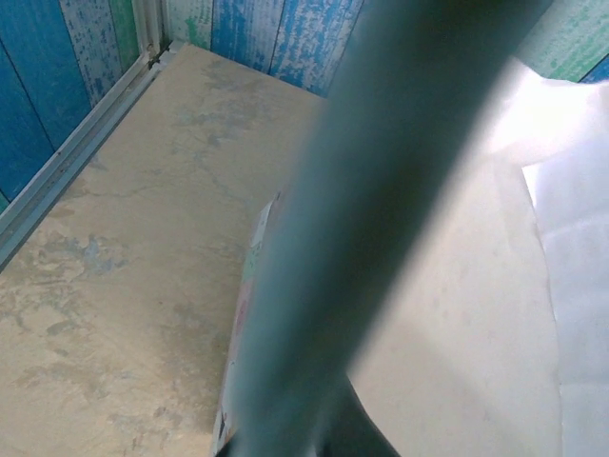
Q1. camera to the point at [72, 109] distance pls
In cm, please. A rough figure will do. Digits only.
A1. 45

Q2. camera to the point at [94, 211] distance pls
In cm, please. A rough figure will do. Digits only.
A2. 39

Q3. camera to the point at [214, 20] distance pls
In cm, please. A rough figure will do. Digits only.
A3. 52

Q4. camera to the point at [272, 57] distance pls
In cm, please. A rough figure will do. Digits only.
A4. 54

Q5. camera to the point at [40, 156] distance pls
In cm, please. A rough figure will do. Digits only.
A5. 43

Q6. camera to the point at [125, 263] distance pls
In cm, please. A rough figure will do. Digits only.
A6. 37

